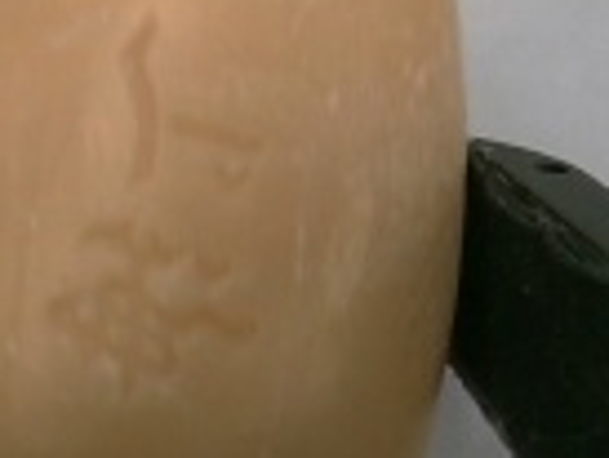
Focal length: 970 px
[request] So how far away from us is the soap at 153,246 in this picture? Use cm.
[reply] Around 8 centimetres.
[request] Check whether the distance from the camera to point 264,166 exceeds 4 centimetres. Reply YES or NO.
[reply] YES.
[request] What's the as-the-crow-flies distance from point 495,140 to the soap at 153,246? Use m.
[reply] Around 0.05 metres.
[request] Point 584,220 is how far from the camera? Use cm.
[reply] Around 9 centimetres.
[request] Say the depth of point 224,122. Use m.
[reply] Around 0.08 metres.
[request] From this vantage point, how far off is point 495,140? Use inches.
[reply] Around 4 inches.
